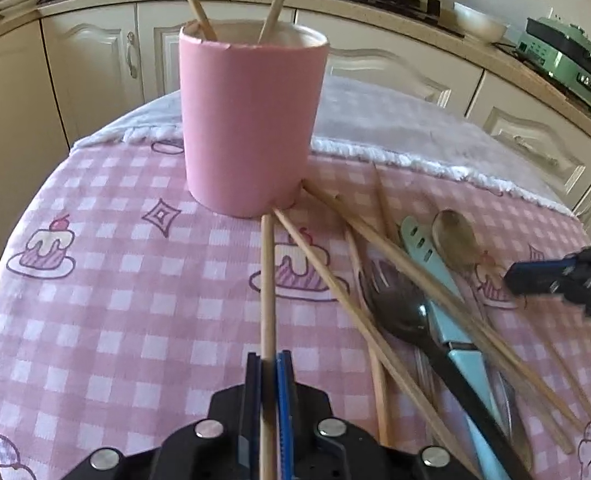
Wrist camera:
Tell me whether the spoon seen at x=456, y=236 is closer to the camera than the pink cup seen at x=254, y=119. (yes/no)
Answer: no
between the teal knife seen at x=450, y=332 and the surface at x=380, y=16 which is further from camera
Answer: the surface at x=380, y=16
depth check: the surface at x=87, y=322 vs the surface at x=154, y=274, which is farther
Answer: the surface at x=154, y=274
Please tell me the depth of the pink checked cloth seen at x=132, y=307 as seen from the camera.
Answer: about 15.5 centimeters
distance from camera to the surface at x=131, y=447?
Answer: about 10.9 centimeters
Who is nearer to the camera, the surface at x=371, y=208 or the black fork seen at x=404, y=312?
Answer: the black fork seen at x=404, y=312
